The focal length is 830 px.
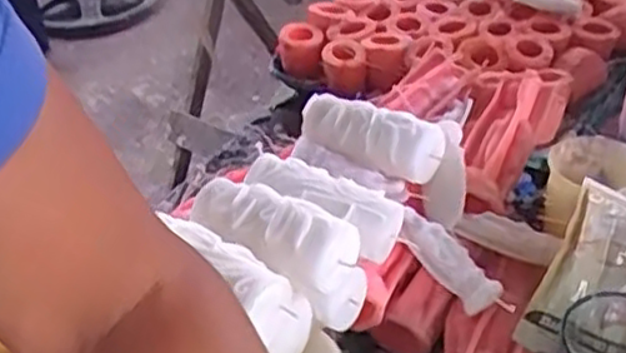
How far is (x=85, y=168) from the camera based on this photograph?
11.76 inches

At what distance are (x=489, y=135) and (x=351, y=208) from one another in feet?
0.694

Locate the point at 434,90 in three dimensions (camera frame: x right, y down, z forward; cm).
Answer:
(10.6, -7.5, 72.7)

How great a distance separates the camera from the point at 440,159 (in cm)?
63.5

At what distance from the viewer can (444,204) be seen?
2.114 ft

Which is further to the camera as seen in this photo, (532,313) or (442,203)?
(442,203)

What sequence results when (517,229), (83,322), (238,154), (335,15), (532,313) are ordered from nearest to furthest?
(83,322)
(532,313)
(517,229)
(238,154)
(335,15)

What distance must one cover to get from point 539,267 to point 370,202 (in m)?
0.152

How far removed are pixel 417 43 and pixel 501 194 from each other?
0.782 ft

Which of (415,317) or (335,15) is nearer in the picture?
(415,317)

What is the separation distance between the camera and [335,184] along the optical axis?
1.890 feet

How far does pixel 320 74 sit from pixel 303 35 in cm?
5.9

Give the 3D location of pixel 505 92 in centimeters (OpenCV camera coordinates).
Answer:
(16.9, -7.4, 72.9)

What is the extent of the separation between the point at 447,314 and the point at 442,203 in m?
0.090

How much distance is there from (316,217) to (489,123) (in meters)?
0.271

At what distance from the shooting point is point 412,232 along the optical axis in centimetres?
62.3

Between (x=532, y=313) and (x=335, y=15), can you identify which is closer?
(x=532, y=313)

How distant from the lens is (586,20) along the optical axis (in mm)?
870

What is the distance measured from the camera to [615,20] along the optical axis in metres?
0.880

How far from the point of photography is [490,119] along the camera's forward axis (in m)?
0.727

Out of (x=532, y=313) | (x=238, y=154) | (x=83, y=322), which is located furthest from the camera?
(x=238, y=154)

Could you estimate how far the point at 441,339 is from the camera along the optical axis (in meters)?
0.600

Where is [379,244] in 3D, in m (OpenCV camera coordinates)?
(0.046, 0.047, 0.569)
